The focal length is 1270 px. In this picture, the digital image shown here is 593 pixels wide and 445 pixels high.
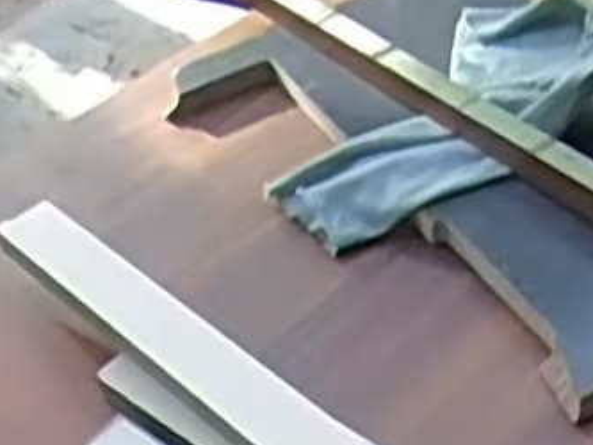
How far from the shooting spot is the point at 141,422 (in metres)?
0.597

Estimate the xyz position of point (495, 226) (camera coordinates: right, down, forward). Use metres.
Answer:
(0.107, 0.002, 0.681)

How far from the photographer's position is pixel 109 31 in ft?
6.832

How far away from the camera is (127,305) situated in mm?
634

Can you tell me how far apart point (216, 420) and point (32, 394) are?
4.93 inches

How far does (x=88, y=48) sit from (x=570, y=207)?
151.2cm

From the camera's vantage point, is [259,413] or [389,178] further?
[389,178]

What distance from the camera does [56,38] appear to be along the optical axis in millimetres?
2127

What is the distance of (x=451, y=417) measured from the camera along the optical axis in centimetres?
59.8

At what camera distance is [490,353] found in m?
0.631

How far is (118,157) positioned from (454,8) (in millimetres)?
242

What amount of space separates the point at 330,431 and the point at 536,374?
0.116 metres

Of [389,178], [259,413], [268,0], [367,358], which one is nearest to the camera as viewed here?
[259,413]

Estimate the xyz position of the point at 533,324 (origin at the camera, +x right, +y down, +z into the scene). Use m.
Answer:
(0.120, 0.052, 0.643)

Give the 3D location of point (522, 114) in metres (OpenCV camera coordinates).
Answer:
(0.128, -0.061, 0.719)

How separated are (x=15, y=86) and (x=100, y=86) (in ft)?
0.504

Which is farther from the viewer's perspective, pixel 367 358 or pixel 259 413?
pixel 367 358

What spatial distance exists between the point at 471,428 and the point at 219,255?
0.176 m

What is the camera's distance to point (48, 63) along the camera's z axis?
207.1 cm

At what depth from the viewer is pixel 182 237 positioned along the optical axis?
69.5cm

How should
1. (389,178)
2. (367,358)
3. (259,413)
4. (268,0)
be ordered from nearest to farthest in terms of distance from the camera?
(259,413), (367,358), (389,178), (268,0)

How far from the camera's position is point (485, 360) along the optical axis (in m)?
0.627

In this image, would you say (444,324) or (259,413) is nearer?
(259,413)
